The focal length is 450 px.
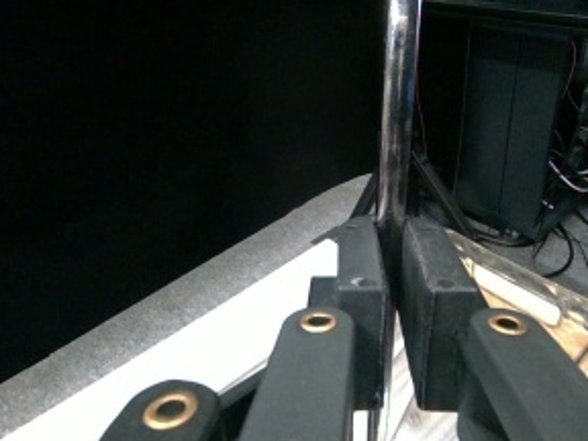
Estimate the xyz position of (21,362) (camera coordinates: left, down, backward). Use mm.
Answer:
(695, 365, -1220)

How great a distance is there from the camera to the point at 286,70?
1.316 meters

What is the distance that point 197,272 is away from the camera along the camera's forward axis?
1495mm

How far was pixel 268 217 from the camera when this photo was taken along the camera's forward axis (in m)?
1.517

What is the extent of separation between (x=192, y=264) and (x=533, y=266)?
1.047m

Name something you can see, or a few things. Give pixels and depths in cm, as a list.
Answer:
- metal rod (399, 105): 9.7 cm

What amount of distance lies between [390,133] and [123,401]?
0.395m

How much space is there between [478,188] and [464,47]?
0.440 m

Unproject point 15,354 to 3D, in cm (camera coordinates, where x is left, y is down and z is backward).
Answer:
(69.9, 33.8, -120.1)

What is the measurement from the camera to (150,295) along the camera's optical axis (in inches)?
53.61

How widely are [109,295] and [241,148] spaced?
0.553m

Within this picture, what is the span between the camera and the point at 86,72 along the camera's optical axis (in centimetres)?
101.7

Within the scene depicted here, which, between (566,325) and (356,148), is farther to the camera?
(356,148)

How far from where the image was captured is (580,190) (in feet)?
4.240

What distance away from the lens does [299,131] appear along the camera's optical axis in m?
1.439

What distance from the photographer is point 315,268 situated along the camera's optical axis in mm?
494

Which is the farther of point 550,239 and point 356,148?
point 356,148

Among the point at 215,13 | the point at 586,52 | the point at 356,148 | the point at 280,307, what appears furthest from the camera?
the point at 356,148
